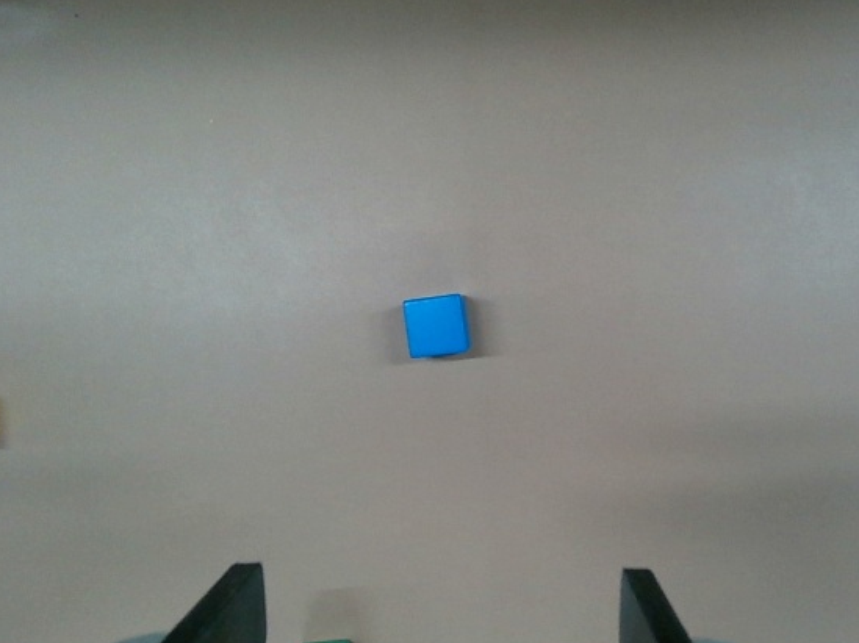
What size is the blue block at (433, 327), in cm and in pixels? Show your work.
Real size ≈ 5.6 cm
Edges: (406, 332), (471, 322)
Size in the image = √((471 − 406)² + (332 − 322)²) = 66 px
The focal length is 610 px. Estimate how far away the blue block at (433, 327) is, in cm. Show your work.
Depth = focal length × real size / size in the image = 610 × 5.6 / 66 = 51.8 cm
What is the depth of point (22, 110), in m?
0.556
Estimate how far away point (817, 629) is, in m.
0.572
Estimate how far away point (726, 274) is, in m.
0.547
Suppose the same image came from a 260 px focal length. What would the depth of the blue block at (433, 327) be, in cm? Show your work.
Depth = focal length × real size / size in the image = 260 × 5.6 / 66 = 22.1 cm
